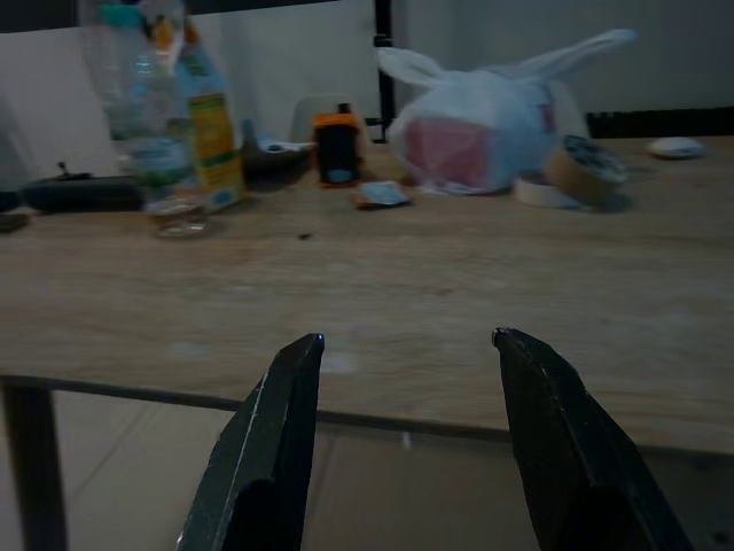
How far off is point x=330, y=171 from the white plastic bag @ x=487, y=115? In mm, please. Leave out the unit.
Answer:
205
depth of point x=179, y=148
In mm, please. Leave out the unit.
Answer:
467
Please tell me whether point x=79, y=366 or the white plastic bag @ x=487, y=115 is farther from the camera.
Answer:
white plastic bag @ x=487, y=115
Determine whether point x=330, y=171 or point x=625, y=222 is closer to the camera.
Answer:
point x=625, y=222
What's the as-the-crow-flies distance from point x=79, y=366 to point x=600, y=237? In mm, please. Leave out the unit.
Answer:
420
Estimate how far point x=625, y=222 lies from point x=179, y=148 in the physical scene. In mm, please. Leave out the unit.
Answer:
441
